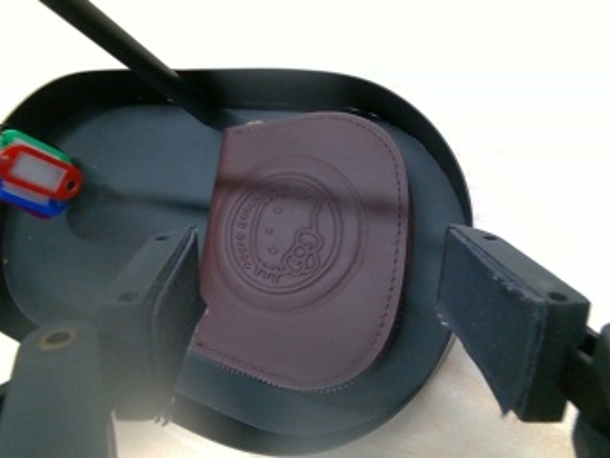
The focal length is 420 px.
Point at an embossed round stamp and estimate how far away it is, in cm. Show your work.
Pixel: (309, 249)
Opposite edges: (292, 157), (292, 308)
Size in the image = 308 − 157 = 151 px
Real size ≈ 6.0 cm
Distance = focal length × real size / size in the image = 420 × 6.0 / 151 = 16.7 cm
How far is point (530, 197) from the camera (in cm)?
15.6
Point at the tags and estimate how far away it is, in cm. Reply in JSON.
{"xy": [27, 176], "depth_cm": 21.6}
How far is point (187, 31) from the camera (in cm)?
25.8
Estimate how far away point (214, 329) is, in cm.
16.6
